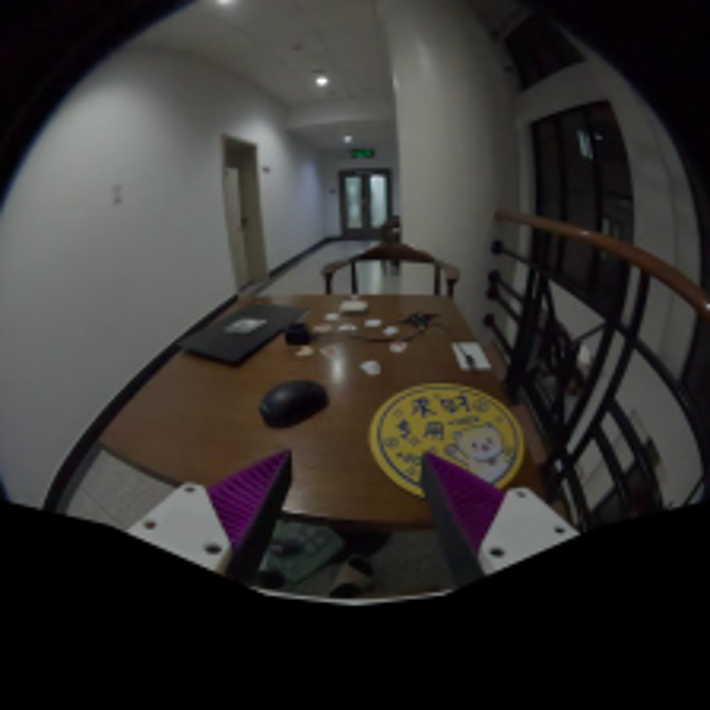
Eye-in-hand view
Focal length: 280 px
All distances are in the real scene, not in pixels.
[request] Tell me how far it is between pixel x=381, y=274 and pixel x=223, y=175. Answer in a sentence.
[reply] That's roughly 9.1 ft.
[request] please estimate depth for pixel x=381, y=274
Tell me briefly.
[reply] About 13.9 ft from the camera.
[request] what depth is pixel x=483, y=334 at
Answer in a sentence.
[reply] It's roughly 5.7 ft from the lens.
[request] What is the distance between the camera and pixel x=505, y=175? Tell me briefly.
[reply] 3.9 ft.
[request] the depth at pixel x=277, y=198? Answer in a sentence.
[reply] It's about 12.5 ft away.
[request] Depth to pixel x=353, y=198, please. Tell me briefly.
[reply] Somewhere near 20.0 ft.
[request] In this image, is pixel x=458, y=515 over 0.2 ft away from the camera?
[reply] Yes.
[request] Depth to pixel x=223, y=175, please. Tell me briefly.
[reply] About 7.5 ft.
